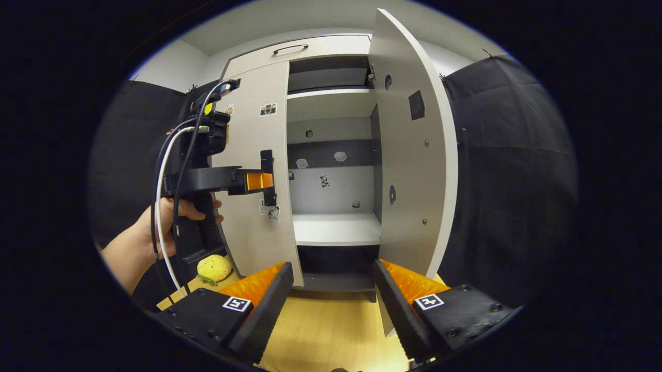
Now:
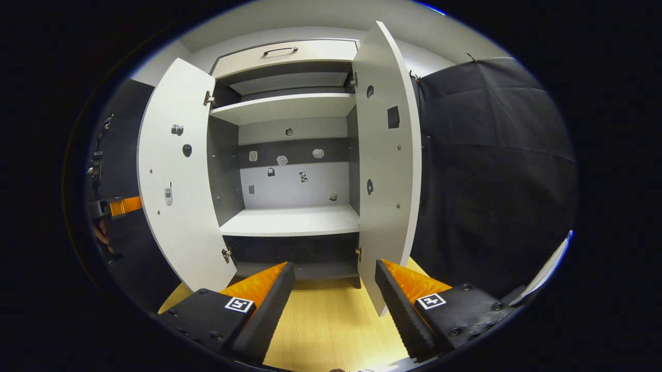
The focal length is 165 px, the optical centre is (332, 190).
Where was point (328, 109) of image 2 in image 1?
[349, 108]
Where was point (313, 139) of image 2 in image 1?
[335, 141]
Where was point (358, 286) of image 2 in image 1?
[373, 300]
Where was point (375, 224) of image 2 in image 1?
[398, 236]
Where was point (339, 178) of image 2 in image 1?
[362, 184]
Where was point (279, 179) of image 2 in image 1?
[299, 183]
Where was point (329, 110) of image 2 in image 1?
[350, 110]
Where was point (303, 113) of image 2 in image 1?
[323, 114]
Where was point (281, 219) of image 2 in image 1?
[297, 225]
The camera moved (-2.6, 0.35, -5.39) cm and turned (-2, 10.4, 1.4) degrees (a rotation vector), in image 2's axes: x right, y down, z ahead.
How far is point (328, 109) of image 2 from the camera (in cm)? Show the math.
Same point in image 1: (349, 108)
Lens distortion: too large to triangulate
Depth ≈ 54.4 cm
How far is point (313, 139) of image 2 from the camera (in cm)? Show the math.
Same point in image 1: (335, 141)
Lens distortion: too large to triangulate
Depth ≈ 66.5 cm
